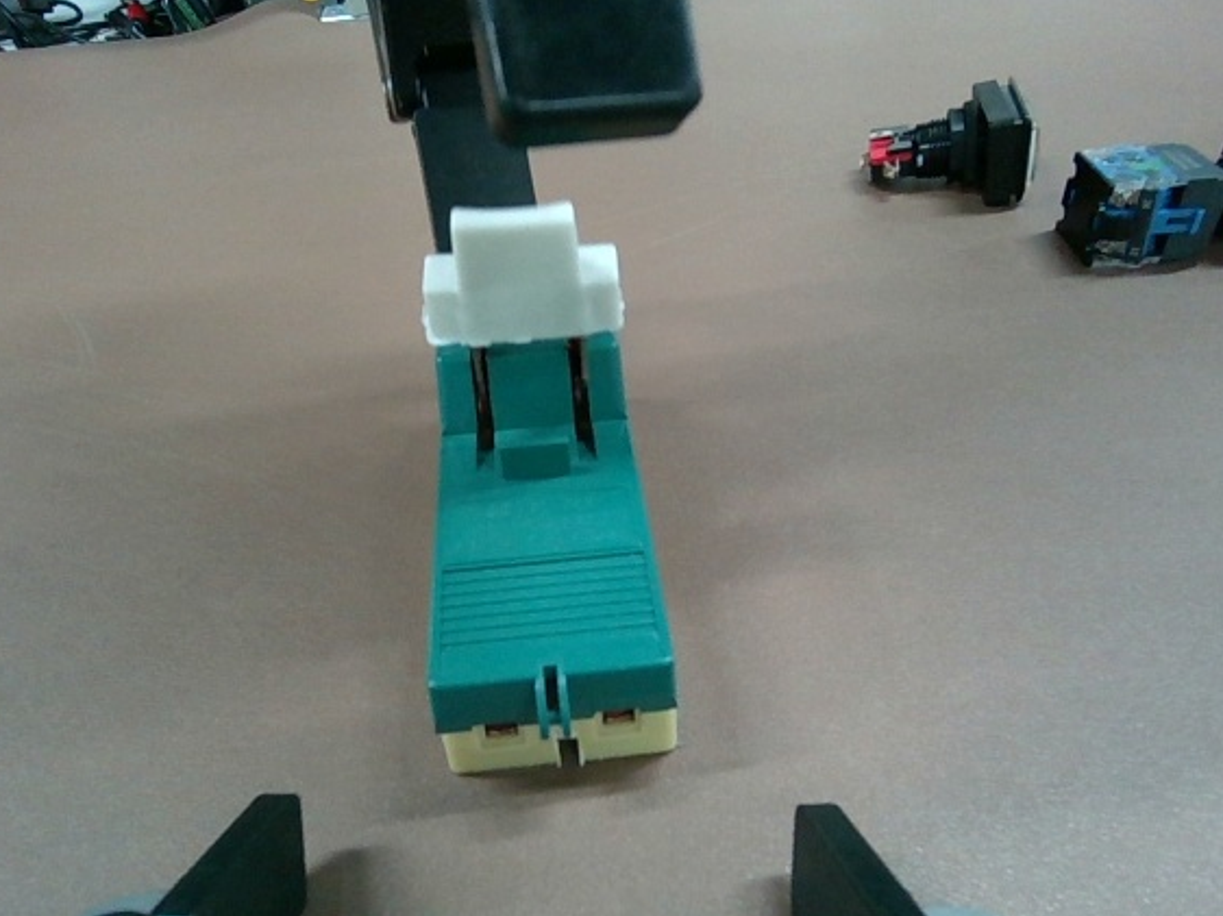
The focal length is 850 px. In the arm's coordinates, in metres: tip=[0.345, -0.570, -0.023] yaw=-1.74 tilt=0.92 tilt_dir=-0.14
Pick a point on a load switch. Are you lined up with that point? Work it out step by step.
Load switch: pixel (549, 595)
Spot straight below the gripper: (552, 846)
Offset right in the picture ≈ 0.002 m
Offset up in the picture ≈ 0.028 m
Picture right, in the arm's axes = (cos(yaw), sin(yaw)) = (cos(-1.74), sin(-1.74)) = (-0.168, -0.986)
Picture up, in the arm's axes = (-sin(yaw), cos(yaw)) = (0.986, -0.168)
Move = offset right · picture right + offset up · picture up = 0.002 · (-0.168, -0.986) + 0.028 · (0.986, -0.168) = (0.027, -0.007) m
Target = tip + move = (0.345, -0.570) + (0.027, -0.007) = (0.372, -0.577) m
Distance to move = √(0.027² + (-0.007)²) = 0.028 m
Lined up (within 0.02 m)? 0.028 ≥ 0.02, so no
